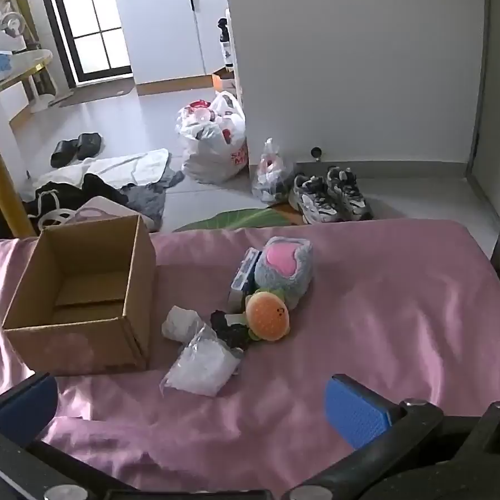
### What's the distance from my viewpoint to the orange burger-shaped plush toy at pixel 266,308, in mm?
Approx. 467 millimetres

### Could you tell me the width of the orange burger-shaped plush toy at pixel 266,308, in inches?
Approx. 2 inches

